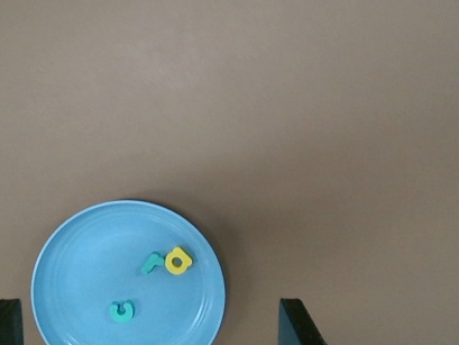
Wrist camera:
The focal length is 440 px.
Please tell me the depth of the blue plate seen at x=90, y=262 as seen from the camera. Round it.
It's roughly 46 centimetres from the lens.
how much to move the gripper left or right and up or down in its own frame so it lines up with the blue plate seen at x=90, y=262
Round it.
The gripper should go 8 centimetres to the left and 9 centimetres down.
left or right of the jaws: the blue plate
Easy: left.
